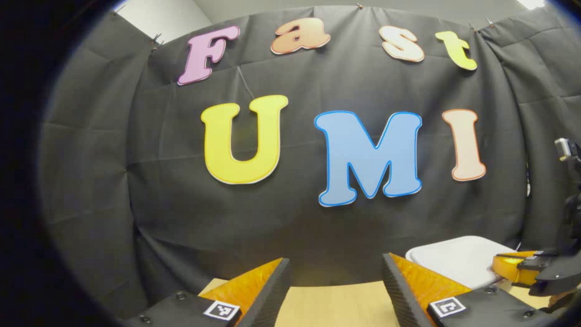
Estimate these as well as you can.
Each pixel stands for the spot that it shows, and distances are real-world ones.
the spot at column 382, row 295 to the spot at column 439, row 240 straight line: 32.4 centimeters
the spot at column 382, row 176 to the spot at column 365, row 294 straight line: 49.1 centimeters
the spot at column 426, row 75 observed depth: 57.9 centimeters
